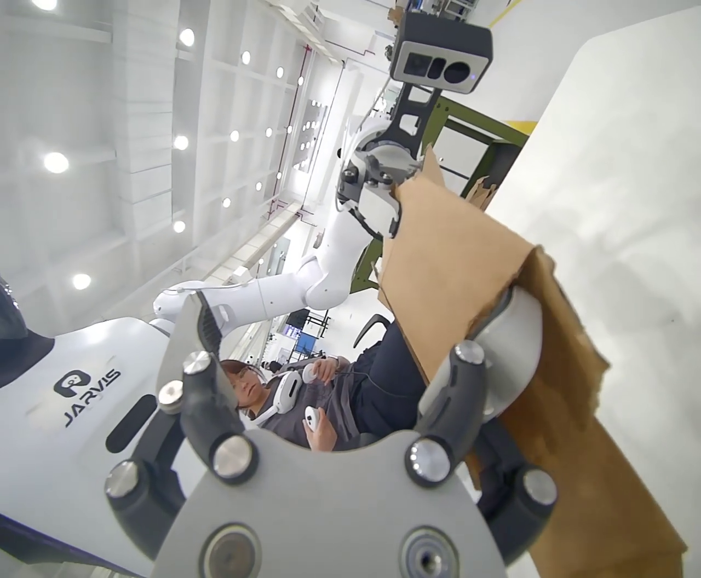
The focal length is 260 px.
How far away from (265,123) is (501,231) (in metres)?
7.25

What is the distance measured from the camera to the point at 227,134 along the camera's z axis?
5130mm

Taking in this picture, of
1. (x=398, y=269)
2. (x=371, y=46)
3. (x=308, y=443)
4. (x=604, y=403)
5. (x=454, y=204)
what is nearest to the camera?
(x=454, y=204)

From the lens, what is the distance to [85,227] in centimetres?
361.1

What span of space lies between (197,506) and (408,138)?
11.78 inches

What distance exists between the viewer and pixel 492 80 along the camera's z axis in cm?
225.4

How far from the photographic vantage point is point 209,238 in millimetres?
5916

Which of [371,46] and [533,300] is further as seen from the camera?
[371,46]

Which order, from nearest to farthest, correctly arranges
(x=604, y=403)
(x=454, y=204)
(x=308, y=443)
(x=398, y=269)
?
(x=454, y=204), (x=398, y=269), (x=604, y=403), (x=308, y=443)

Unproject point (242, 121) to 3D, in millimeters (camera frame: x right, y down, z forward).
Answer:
(-2109, -3265, 5393)

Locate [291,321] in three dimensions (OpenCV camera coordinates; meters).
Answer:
(-1.158, 1.026, 5.921)

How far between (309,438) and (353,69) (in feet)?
23.54

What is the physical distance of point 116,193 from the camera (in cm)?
387.0

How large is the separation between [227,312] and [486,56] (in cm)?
52.3

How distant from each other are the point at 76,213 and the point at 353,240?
15.923ft

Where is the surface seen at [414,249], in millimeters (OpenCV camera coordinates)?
(39, -15, 142)

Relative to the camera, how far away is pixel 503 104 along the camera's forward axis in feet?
6.24

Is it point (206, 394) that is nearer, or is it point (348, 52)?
point (206, 394)

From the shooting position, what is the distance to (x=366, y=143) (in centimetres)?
27.3

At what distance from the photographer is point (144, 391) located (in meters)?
0.30

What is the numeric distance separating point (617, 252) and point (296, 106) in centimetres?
786.6

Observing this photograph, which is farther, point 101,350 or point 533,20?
point 533,20

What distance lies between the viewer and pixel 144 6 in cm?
293.7
